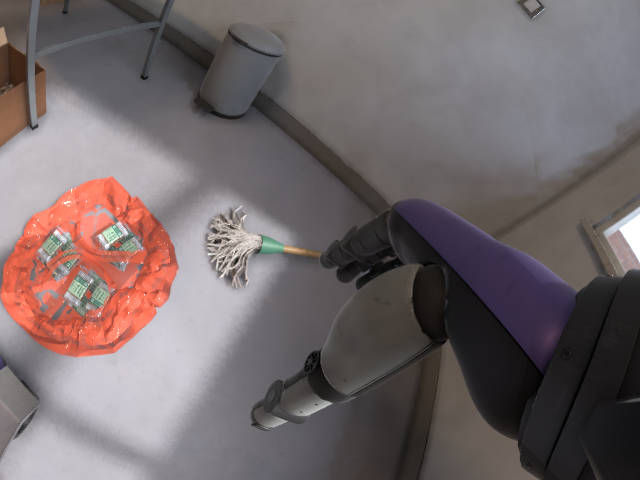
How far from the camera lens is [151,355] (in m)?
0.535

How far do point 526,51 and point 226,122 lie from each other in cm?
125.8

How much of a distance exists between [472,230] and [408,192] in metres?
1.210

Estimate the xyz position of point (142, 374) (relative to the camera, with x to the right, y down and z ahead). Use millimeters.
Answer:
(-407, 309, 499)

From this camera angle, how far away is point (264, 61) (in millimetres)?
884

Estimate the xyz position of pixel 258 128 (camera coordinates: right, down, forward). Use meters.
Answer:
(-0.278, -0.504, 1.173)

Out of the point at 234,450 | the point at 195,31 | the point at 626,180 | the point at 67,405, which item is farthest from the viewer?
the point at 195,31

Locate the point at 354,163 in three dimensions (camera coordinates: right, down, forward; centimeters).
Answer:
(16.2, -35.9, 127.2)

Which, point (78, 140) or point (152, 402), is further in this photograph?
point (78, 140)

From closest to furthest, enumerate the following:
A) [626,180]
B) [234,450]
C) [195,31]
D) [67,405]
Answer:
1. [67,405]
2. [234,450]
3. [626,180]
4. [195,31]

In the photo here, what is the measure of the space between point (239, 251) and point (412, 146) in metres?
0.840

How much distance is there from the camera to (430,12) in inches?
29.04

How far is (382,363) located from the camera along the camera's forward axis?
5.02 inches

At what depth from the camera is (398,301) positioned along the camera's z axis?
0.123 metres

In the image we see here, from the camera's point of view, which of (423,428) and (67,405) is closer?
(67,405)

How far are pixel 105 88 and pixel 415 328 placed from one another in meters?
1.265

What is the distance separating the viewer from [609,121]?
642 millimetres

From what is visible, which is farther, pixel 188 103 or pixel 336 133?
pixel 336 133

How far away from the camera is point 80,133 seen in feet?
2.074

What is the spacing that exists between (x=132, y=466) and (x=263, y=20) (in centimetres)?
158.2

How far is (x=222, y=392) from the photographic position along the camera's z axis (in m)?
0.592

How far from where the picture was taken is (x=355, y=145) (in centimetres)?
121.3

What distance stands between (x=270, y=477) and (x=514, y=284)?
2.520 feet
